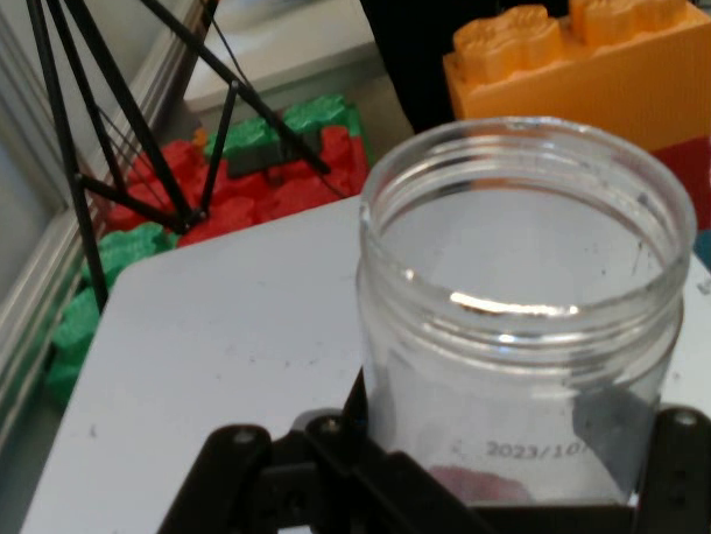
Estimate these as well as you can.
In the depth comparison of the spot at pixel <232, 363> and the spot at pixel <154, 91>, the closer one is the spot at pixel <232, 363>.
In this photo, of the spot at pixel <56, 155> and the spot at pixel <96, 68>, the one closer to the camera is the spot at pixel <56, 155>.
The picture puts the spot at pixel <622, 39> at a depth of 83.9 cm.
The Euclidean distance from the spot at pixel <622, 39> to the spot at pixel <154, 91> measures 104.9 cm.
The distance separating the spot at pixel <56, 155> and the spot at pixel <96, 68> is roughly 35.8 cm.
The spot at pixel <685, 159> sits 92.5 cm from the camera.
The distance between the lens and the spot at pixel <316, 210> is 85.4 cm.
